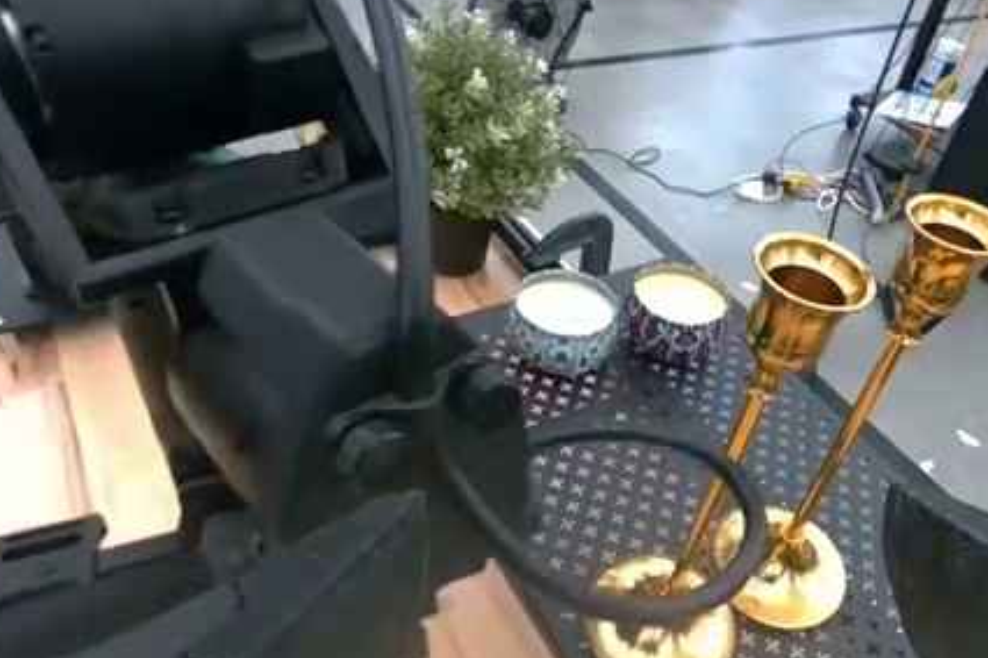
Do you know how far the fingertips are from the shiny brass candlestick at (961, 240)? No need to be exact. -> Around 7 inches.
